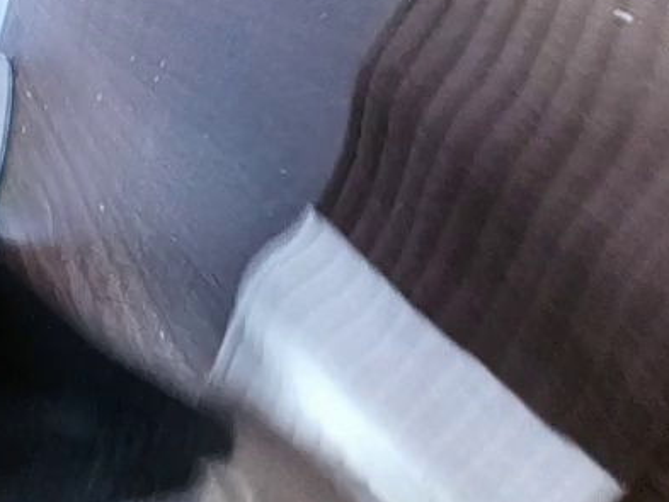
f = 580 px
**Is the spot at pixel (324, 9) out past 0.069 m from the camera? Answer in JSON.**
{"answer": true}

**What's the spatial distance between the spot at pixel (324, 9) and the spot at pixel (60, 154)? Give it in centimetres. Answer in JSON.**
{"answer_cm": 18.8}

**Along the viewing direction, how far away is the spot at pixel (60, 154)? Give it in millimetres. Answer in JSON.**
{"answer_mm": 257}

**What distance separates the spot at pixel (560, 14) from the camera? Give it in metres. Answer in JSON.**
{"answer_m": 0.082}

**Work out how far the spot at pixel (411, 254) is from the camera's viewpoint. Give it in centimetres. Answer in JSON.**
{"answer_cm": 10.2}

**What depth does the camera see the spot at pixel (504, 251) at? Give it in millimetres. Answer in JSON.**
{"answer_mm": 89}

